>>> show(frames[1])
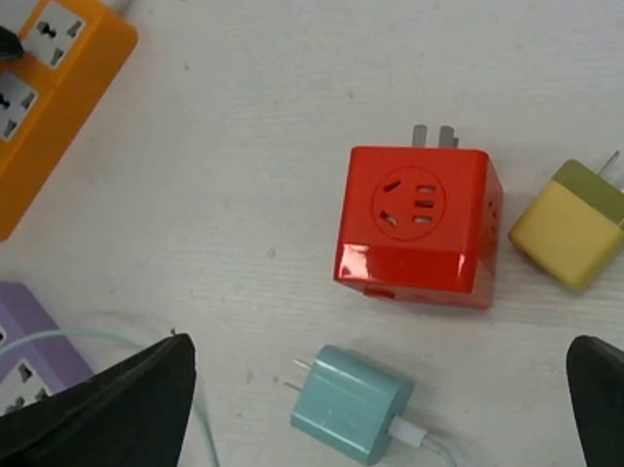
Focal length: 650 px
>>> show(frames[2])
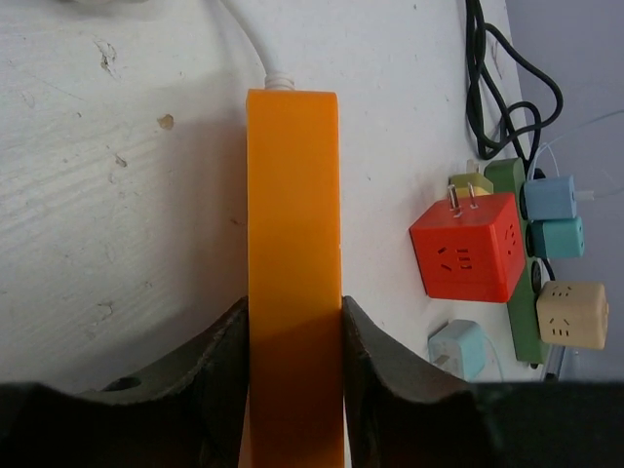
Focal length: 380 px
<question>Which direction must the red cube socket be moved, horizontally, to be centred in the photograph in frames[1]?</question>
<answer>left</answer>
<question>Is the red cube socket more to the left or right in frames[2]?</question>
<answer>right</answer>
